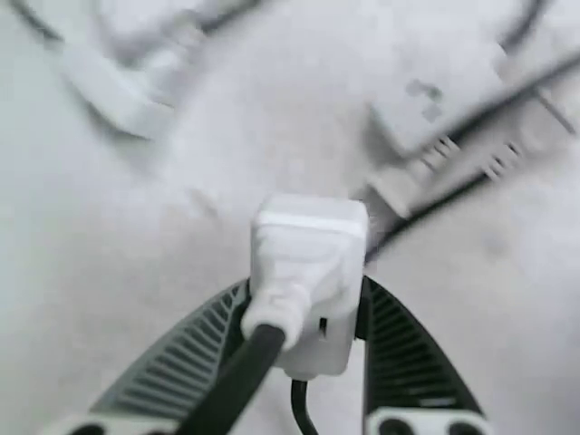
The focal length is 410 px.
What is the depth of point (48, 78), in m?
0.224
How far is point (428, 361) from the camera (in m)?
0.091
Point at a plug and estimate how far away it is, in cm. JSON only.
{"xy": [309, 239], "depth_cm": 10.6}
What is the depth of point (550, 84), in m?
0.174
